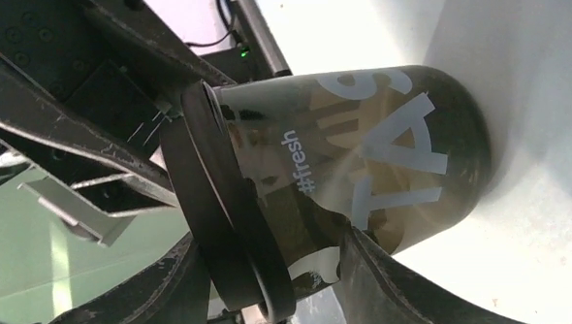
What's the distance to the point at (491, 2) from the camera position? A rough figure will do. Use a full sentence.
=> The estimated depth of the point at (491, 2) from the camera is 127 mm.
what is distance of the point at (102, 152) to the camera
A rough figure will do. Use a full sentence.
=> The photo places the point at (102, 152) at a depth of 165 mm.
The point at (377, 233) is how far from the camera? A rough figure will do. Use a full sentence.
=> The point at (377, 233) appears at a camera distance of 134 mm.
